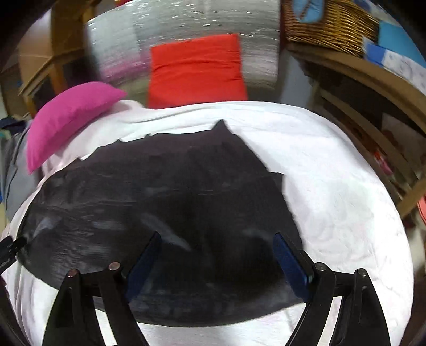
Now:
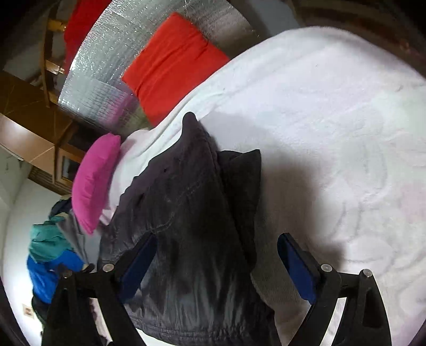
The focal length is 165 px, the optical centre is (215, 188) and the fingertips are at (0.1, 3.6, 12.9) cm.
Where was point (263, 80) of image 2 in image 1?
[280, 134]
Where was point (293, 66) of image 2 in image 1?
[303, 137]
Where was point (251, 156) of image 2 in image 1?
[273, 175]
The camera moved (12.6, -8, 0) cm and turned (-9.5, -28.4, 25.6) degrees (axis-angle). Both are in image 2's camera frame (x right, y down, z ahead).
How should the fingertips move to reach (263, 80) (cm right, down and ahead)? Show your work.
Same point in image 1: (280, 134)
Lens distortion: noticeable, but triangulation still works here
Corrected for the turn = (280, 134) rotated by (9.5, 28.4, -25.6) degrees = (361, 13)
Parallax in x = 361 - 263 = 98 px
Pixels from centre = 361 - 215 = 146 px
Depth = (focal length * move right - pixels from centre * move ahead) / parallax = (165 * 12.6 - 146 * 0) / 98 = (2079 - 0) / 98 = 2079 / 98 = 21.2 cm
Right of the camera: about 7.7 cm
Down from the camera: about -17.1 cm
From the fingertips = (right, down, depth) - fingertips = (7.7, -17.1, 21.2) - (0.1, 3.6, 12.9) = (7.6, -20.7, 8.3) cm
If I closed now, would that point be between the fingertips? no
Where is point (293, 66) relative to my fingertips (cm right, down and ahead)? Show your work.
Same point in image 1: (303, 137)
Lens distortion: noticeable, but triangulation still works here
Corrected for the turn = (303, 137) rotated by (9.5, 28.4, -25.6) degrees = (411, -17)
Parallax in x = 411 - 293 = 118 px
Pixels from centre = 411 - 215 = 196 px
Depth = (focal length * move right - pixels from centre * move ahead) / parallax = (165 * 12.6 - 196 * 0) / 118 = (2079 - 0) / 118 = 2079 / 118 = 17.6 cm
Right of the camera: about 11.9 cm
Down from the camera: about -18.4 cm
From the fingertips = (right, down, depth) - fingertips = (11.9, -18.4, 17.6) - (0.1, 3.6, 12.9) = (11.8, -22.0, 4.7) cm
If I closed now, would that point be between the fingertips? no
